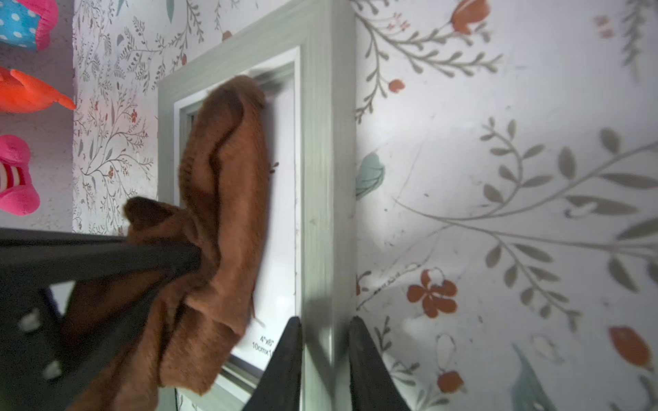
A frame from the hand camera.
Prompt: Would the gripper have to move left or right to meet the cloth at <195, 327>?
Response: Left

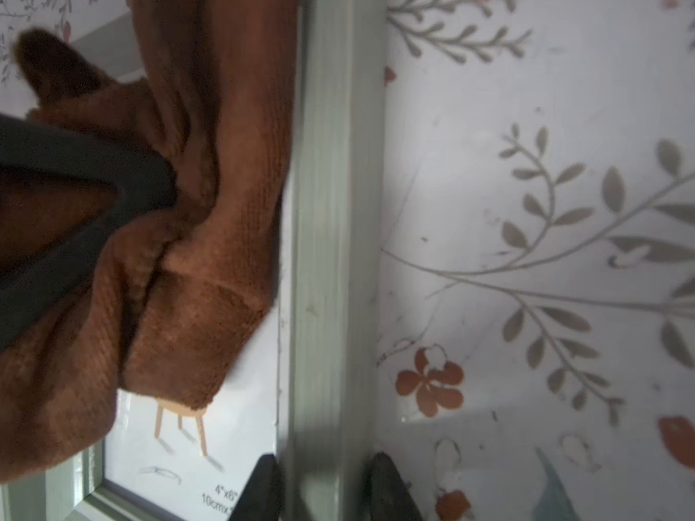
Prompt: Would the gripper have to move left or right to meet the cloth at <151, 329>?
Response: Left

